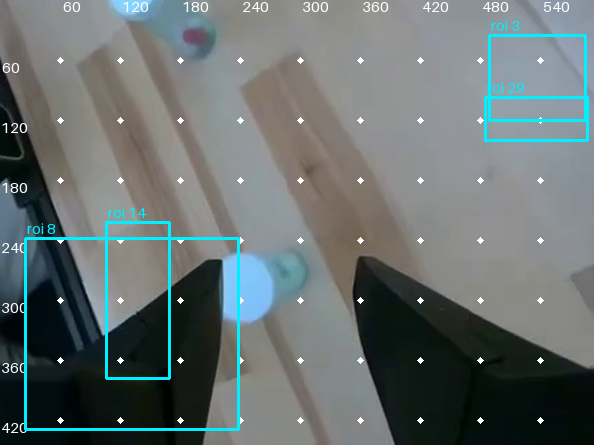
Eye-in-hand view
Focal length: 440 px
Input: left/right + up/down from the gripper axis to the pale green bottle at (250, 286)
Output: left by 9 mm / down by 33 mm
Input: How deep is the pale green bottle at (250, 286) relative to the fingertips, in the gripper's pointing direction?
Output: approx. 50 mm
